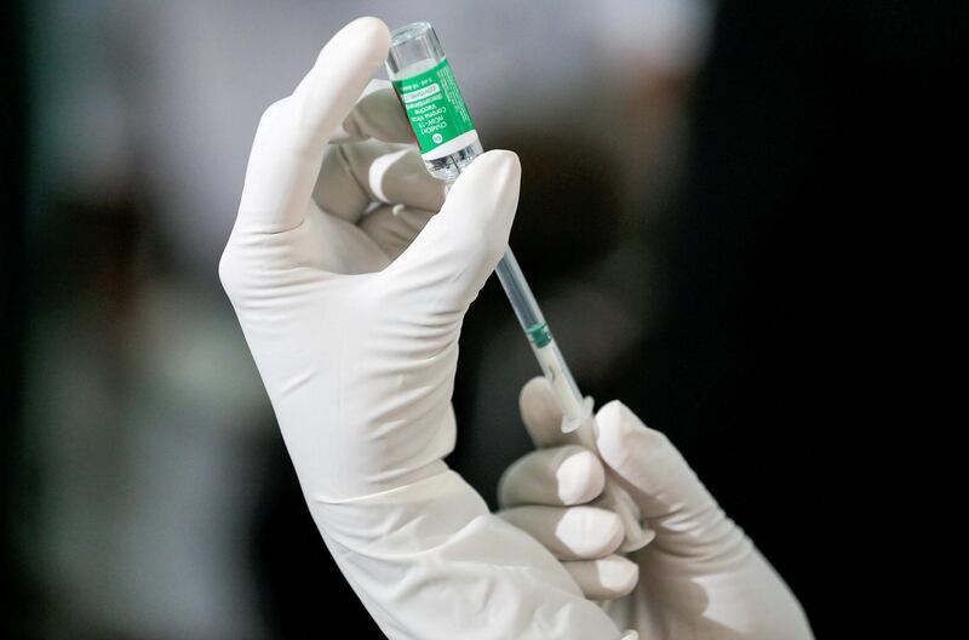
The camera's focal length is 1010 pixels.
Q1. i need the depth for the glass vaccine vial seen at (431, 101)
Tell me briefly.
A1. From the lens, the glass vaccine vial seen at (431, 101) is about 28.2cm away.

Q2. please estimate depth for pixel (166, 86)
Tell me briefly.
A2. From the viewpoint of this photo, pixel (166, 86) is 34.8cm away.

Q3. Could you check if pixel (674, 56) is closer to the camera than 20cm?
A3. No

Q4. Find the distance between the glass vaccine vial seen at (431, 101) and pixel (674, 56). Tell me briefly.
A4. Taking depth into account, the glass vaccine vial seen at (431, 101) and pixel (674, 56) are 15.2cm apart.

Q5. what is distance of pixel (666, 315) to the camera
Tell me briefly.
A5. The camera is separated from pixel (666, 315) by 41.6cm.

